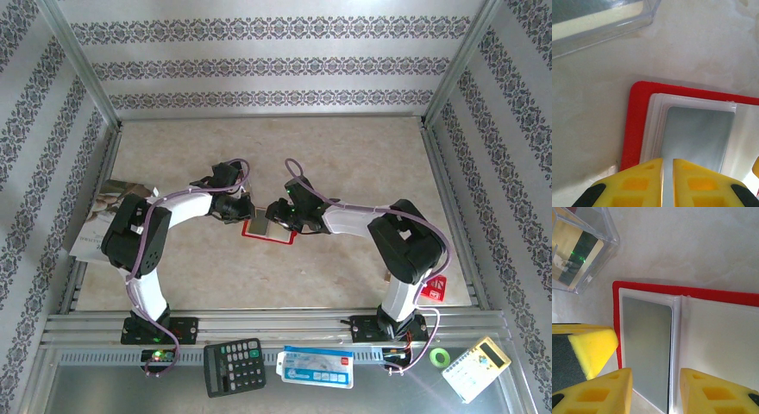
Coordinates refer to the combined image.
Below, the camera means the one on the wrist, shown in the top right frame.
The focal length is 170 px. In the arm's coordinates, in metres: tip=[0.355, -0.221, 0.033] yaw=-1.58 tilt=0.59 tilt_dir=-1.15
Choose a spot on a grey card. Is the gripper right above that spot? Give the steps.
Grey card: pixel (698, 134)
Spot straight below the gripper: (659, 158)
Offset right in the picture ≈ 0.029 m
Offset up in the picture ≈ 0.010 m
Picture right, in the arm's axes = (cos(yaw), sin(yaw)) = (cos(-1.58), sin(-1.58)) = (-0.009, -1.000)
Picture up, in the arm's axes = (-sin(yaw), cos(yaw)) = (1.000, -0.009)
Move = offset right × picture right + offset up × picture up = 0.029 × (-0.009, -1.000) + 0.010 × (1.000, -0.009) = (0.010, -0.029) m
Goal = tip + move = (0.355, -0.221) + (0.010, -0.029) = (0.365, -0.250) m
Length of the move = √(0.010² + (-0.029)²) = 0.031 m
Lined up (within 0.02 m)? 0.031 ≥ 0.02, so no
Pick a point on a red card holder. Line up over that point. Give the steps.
Red card holder: pixel (633, 130)
Spot straight below the gripper: (659, 158)
Offset right in the picture ≈ -0.014 m
Offset up in the picture ≈ 0.020 m
Picture right, in the arm's axes = (cos(yaw), sin(yaw)) = (cos(-1.58), sin(-1.58)) = (-0.009, -1.000)
Picture up, in the arm's axes = (-sin(yaw), cos(yaw)) = (1.000, -0.009)
Move = offset right × picture right + offset up × picture up = -0.014 × (-0.009, -1.000) + 0.020 × (1.000, -0.009) = (0.020, 0.014) m
Goal = tip + move = (0.355, -0.221) + (0.020, 0.014) = (0.375, -0.207) m
Length of the move = √(0.020² + 0.014²) = 0.024 m
Lined up to begin with (within 0.02 m)? 0.024 ≥ 0.02, so no
